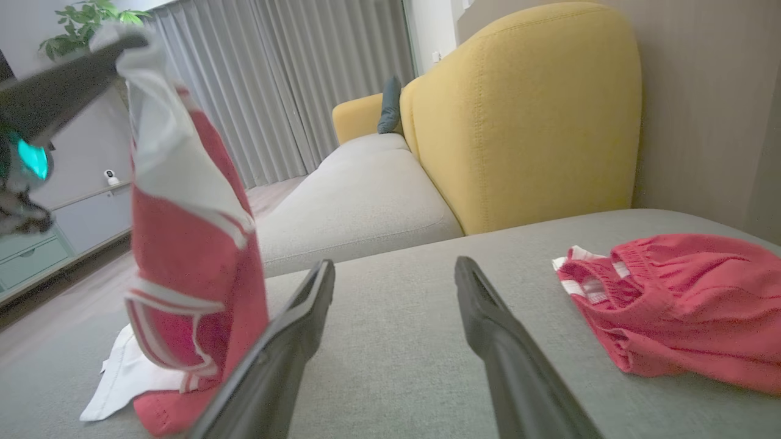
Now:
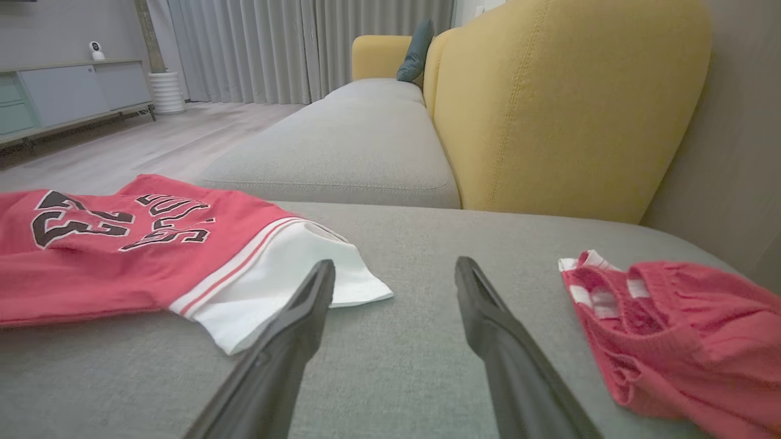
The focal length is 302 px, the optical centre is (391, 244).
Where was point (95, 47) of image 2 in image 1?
[109, 174]
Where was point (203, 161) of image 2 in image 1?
hidden
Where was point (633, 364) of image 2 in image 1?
[623, 334]
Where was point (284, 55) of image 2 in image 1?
[275, 138]
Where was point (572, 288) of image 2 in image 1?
[563, 282]
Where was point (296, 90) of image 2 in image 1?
[292, 165]
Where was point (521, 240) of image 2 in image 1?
[517, 252]
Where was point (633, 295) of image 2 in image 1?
[621, 275]
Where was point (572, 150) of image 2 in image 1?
[544, 160]
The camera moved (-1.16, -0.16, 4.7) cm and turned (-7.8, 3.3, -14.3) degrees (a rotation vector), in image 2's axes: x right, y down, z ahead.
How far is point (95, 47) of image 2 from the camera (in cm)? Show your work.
In image 1: (109, 174)
Lens distortion: too large to triangulate
Depth ≈ 226.0 cm
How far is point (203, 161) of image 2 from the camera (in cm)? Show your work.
In image 1: hidden, so can't triangulate
Depth ≈ 169.2 cm
